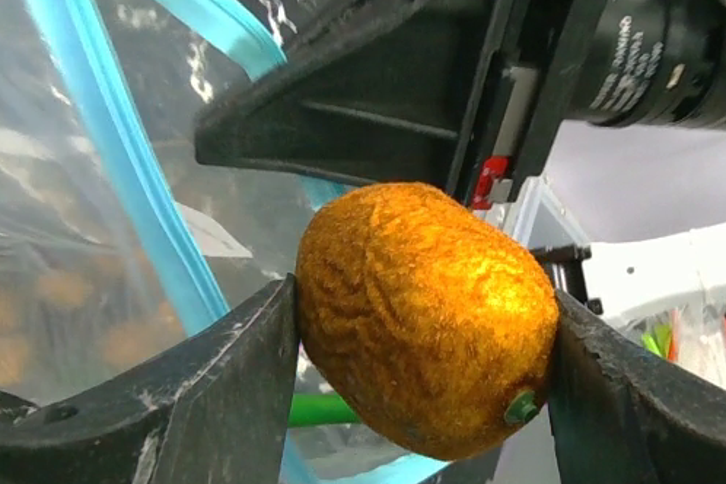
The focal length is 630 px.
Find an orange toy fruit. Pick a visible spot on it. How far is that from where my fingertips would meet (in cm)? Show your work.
Where the fingertips would meet: pixel (419, 300), depth ≈ 14.9 cm
Orange toy fruit: pixel (429, 318), depth ≈ 11.2 cm
Ahead = object depth - fingertip depth = 11.2 - 14.9 = -3.7 cm
Right of the fingertips ≈ 0.2 cm
Down from the fingertips ≈ -0.1 cm
Total distance = √(ahead² + right² + down²) = √((-3.7)² + 0.2² + (-0.1)²) = 3.7 cm
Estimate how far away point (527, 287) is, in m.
0.12
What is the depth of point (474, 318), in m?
0.11
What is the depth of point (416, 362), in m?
0.11
